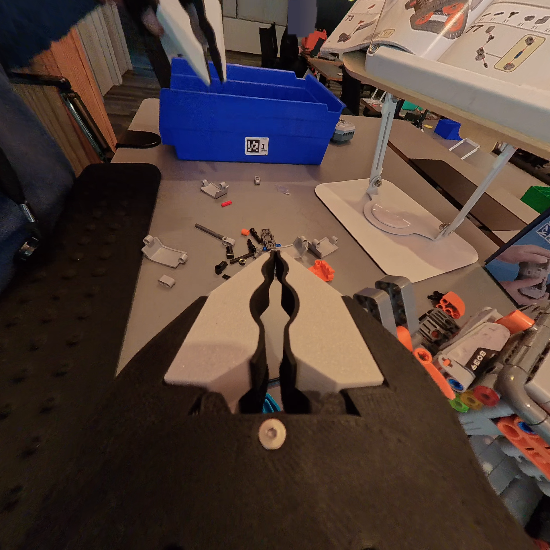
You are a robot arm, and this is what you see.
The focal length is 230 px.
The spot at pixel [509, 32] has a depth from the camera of 19.5 centimeters.
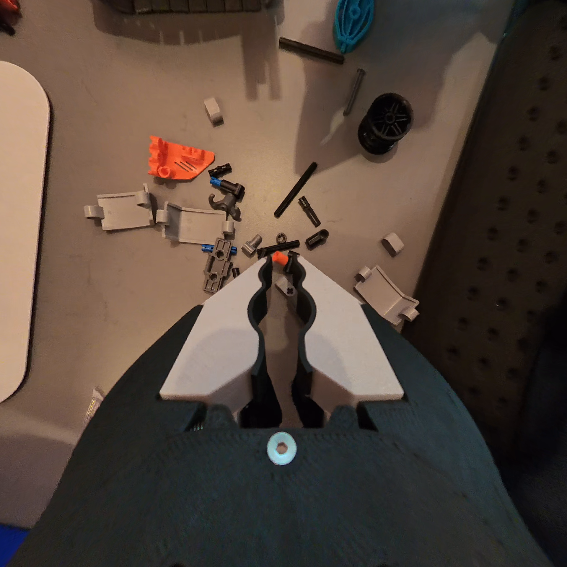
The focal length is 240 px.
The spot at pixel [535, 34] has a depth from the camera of 16.2 centimeters.
